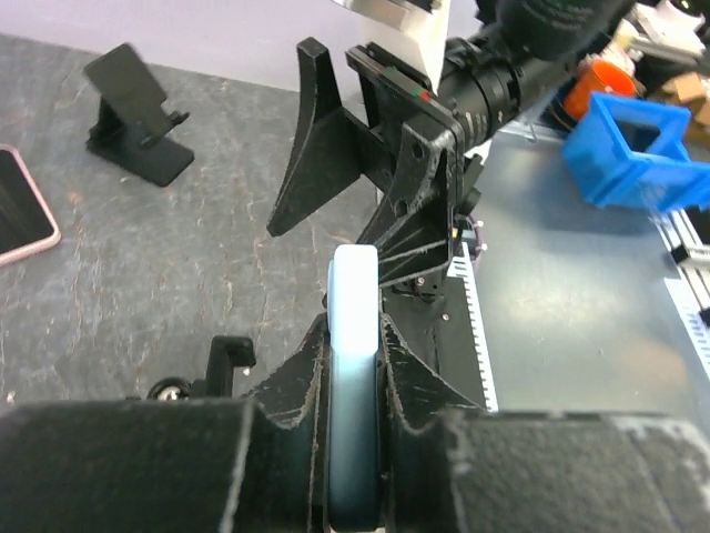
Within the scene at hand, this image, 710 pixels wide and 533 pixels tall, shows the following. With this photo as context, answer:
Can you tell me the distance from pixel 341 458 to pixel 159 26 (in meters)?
0.739

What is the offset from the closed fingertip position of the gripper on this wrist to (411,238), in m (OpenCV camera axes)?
(0.030, -0.035, 0.097)

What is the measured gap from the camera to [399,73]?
212mm

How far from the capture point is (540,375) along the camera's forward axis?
20.79 inches

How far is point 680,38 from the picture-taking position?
1.112m

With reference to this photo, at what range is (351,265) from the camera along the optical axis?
0.371ft

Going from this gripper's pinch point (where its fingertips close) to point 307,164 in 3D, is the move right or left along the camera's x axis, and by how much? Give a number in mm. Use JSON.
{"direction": "left", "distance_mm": 32}

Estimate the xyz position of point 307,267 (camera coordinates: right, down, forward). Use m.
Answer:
(-0.065, -0.001, 0.530)

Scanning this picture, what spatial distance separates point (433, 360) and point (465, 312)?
8.2 cm

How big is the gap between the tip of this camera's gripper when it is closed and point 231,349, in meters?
0.142

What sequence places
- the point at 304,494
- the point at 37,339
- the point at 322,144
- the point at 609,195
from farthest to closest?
the point at 609,195
the point at 37,339
the point at 322,144
the point at 304,494

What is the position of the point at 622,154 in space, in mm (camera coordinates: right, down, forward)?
(387, -167, 638)

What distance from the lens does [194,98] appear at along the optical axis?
2.074 feet

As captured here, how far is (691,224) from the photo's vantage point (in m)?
0.764

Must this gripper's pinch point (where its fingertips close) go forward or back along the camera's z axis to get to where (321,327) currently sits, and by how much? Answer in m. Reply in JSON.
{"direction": "back", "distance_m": 0.022}

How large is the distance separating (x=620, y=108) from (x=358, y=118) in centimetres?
64.5

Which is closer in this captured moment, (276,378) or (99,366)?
(276,378)

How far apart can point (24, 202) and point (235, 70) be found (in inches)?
14.66

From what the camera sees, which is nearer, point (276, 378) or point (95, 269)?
point (276, 378)

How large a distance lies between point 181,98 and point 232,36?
13.0 centimetres

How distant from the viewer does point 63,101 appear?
56.8 cm

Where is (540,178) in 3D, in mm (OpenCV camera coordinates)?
(304, -151, 733)

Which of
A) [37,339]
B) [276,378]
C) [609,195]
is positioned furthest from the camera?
[609,195]

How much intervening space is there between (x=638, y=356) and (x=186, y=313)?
0.577 meters

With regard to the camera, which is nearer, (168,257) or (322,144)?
(322,144)

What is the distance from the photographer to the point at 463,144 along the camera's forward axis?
0.644ft

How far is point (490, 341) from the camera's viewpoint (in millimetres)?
537
